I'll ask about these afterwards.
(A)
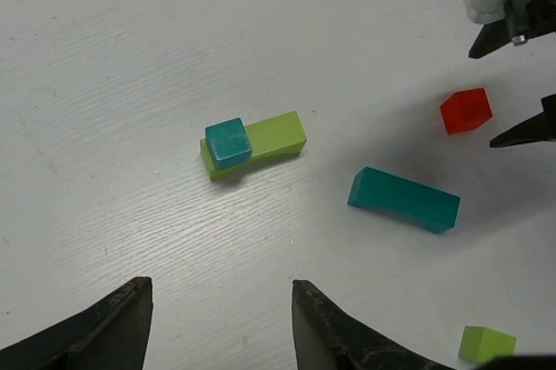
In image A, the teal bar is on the right.
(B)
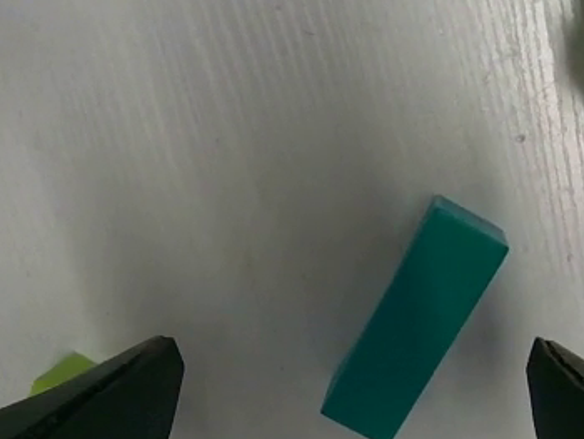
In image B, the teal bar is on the right.
